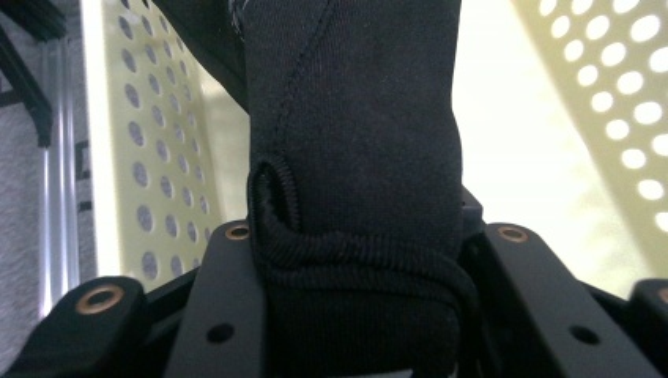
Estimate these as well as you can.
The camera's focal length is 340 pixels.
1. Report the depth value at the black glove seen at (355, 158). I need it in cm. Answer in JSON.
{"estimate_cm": 6.4}
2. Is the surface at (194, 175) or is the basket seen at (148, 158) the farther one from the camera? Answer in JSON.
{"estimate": "surface at (194, 175)"}
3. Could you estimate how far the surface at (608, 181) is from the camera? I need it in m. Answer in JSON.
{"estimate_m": 0.168}
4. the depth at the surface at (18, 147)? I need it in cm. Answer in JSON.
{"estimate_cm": 85.9}
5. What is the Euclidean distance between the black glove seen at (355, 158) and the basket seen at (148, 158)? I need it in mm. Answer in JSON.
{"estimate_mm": 90}
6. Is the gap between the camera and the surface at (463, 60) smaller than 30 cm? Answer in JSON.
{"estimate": true}
